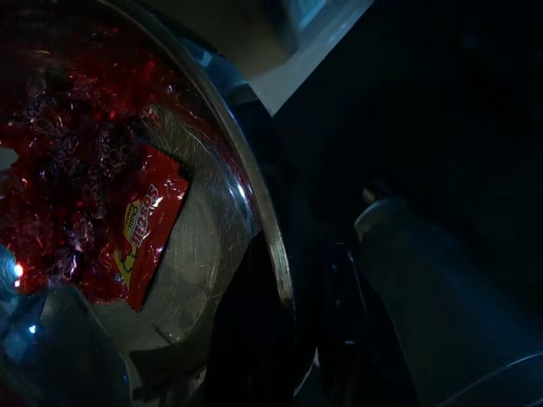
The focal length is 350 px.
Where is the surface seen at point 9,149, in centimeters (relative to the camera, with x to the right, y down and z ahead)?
(-12.3, -2.4, 15.9)

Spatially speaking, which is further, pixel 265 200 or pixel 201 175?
pixel 201 175

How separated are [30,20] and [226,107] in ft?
0.36

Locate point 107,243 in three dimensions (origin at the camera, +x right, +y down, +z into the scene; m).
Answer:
(-0.076, 0.019, 0.157)

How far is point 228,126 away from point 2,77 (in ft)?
0.45

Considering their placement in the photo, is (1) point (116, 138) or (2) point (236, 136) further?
(1) point (116, 138)

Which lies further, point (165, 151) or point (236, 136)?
point (165, 151)

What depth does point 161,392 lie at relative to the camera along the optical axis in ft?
0.50

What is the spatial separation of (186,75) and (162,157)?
75mm

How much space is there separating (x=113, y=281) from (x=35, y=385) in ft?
0.25

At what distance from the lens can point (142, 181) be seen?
0.15 metres

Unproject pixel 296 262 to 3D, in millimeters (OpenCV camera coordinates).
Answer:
(5, 13, 73)

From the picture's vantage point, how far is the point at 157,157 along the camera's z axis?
0.14m

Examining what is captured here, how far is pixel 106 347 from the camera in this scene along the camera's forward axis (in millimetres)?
176

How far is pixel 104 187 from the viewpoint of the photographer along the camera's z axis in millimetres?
150

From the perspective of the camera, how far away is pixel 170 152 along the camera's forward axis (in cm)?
14.2

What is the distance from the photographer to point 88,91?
0.461 ft

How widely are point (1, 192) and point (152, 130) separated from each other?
83mm

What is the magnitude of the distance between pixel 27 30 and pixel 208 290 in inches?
4.88

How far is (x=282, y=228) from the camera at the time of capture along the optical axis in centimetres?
7.2

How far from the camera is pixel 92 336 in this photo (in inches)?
7.03
